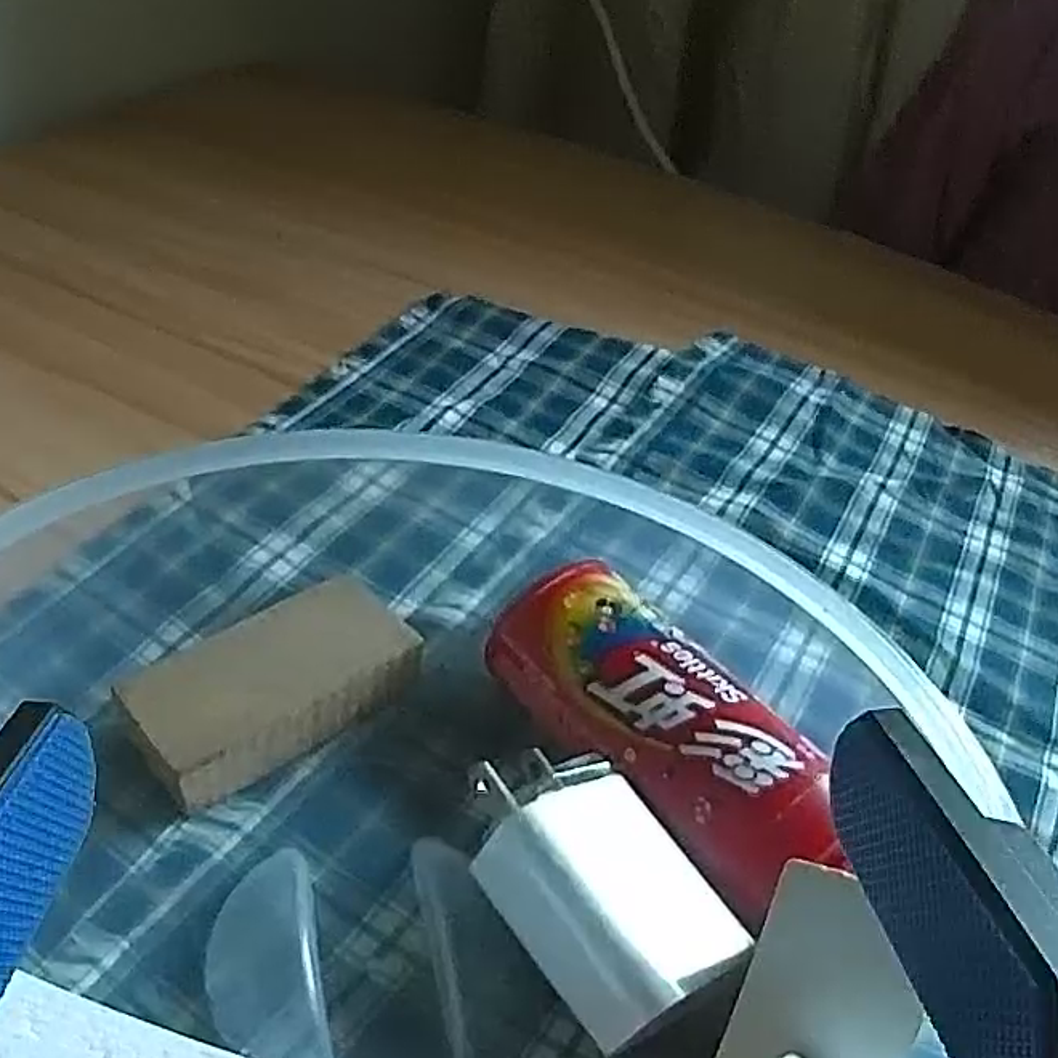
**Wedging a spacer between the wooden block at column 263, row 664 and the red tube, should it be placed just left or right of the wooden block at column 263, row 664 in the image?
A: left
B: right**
B

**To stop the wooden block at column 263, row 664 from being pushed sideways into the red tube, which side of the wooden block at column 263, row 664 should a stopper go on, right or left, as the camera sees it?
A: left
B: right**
B

